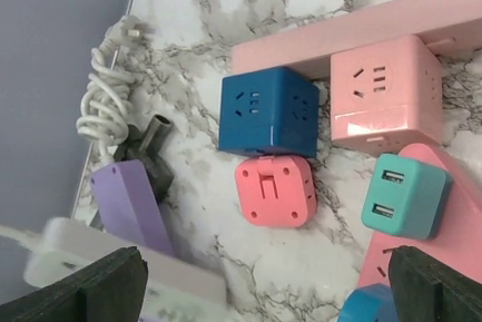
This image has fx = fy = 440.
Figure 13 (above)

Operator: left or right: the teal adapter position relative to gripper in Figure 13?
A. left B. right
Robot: B
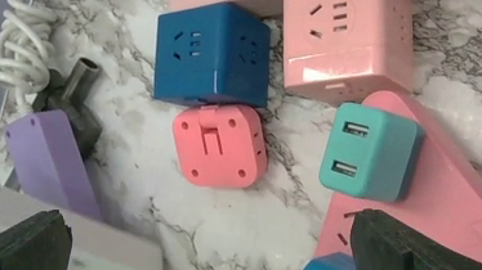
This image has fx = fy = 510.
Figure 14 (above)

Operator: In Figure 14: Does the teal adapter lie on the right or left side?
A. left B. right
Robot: B
